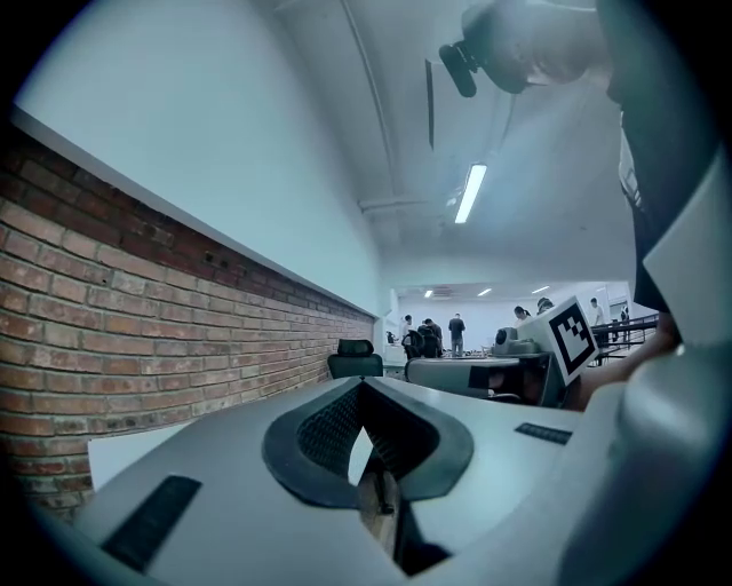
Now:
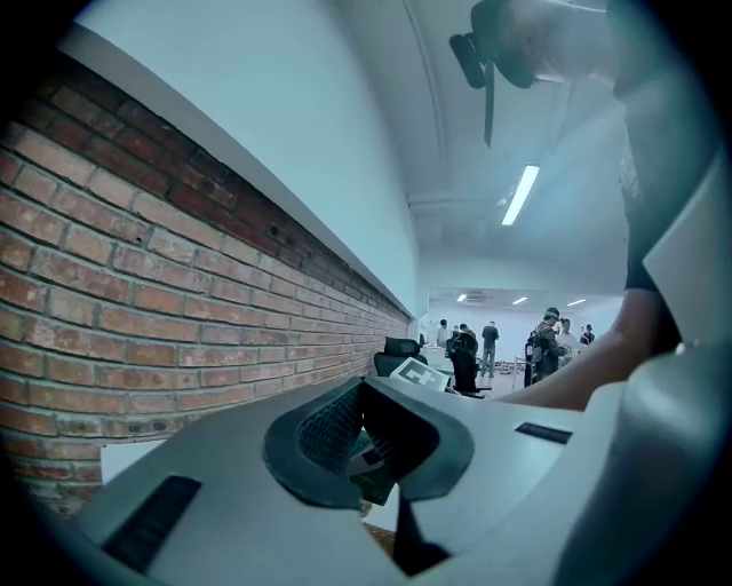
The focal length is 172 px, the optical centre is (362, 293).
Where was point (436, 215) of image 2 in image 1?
[392, 218]
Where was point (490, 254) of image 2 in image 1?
[447, 252]
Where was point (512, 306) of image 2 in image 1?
[478, 297]
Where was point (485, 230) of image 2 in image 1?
[441, 229]
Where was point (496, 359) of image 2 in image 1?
[466, 350]
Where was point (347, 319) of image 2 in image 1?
[293, 327]
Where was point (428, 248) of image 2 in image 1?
[388, 250]
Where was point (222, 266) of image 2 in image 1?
[167, 293]
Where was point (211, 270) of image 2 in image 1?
[158, 298]
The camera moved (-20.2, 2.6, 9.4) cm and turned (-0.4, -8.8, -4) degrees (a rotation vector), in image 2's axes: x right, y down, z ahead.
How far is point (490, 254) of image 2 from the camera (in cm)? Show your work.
Same point in image 1: (447, 252)
Lens distortion: too large to triangulate
Estimated depth ~ 298.4 cm
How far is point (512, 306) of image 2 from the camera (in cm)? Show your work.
Same point in image 1: (478, 297)
Lens distortion: too large to triangulate
Estimated depth ~ 397.8 cm
